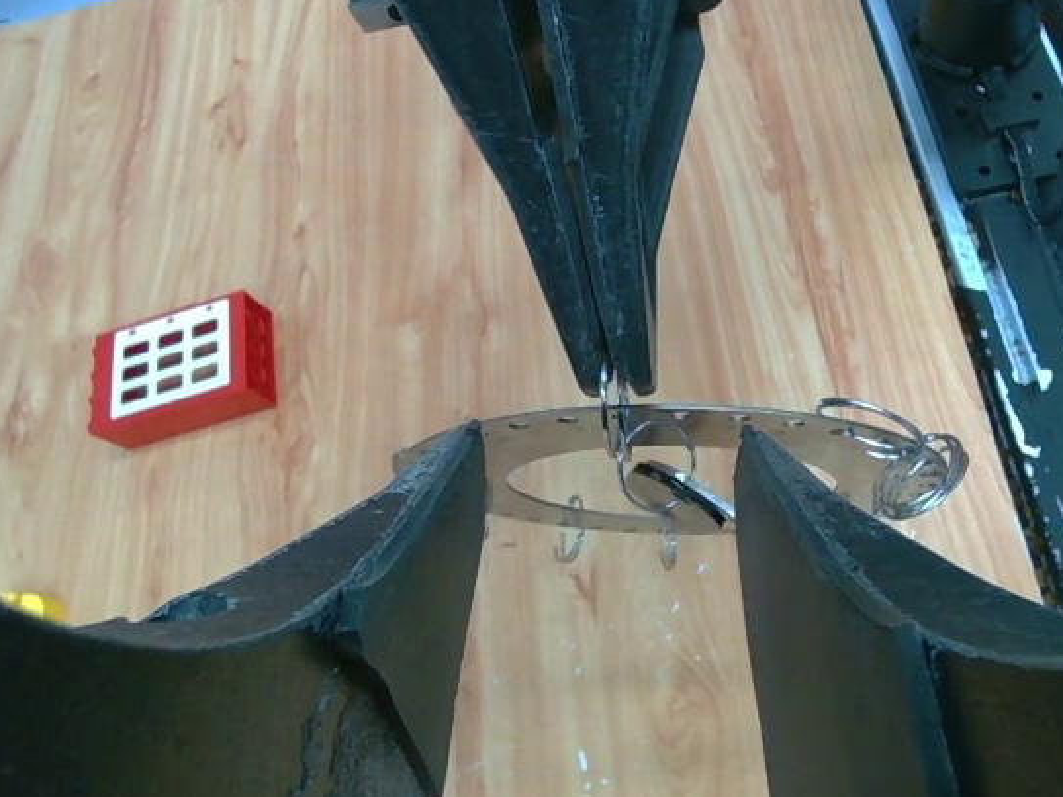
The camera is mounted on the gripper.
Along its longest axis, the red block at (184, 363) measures 4.1 inches.
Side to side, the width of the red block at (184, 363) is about 2.8 inches.
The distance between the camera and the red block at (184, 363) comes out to 18.5 inches.
